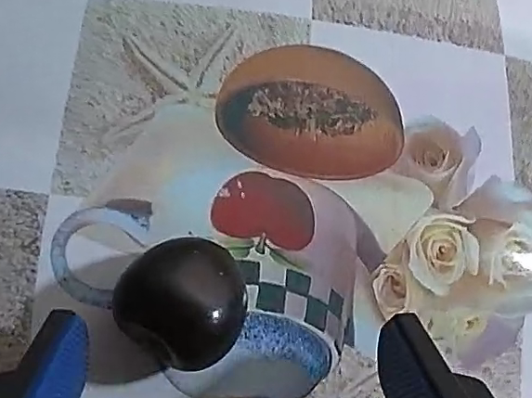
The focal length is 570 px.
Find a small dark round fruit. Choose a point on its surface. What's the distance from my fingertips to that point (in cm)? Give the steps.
Where the fingertips would meet: at (226, 317), depth ~ 13.1 cm
Small dark round fruit: at (179, 301), depth ~ 11.5 cm
Ahead = object depth - fingertip depth = 11.5 - 13.1 = -1.6 cm
Right of the fingertips ~ -1.0 cm
Down from the fingertips ~ -0.8 cm
Distance = sqrt(ahead**2 + right**2 + down**2) = sqrt((-1.6)**2 + (-1.0)**2 + (-0.8)**2) = 2.0 cm
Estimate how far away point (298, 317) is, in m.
0.138
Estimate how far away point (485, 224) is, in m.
0.153
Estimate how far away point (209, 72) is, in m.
0.157
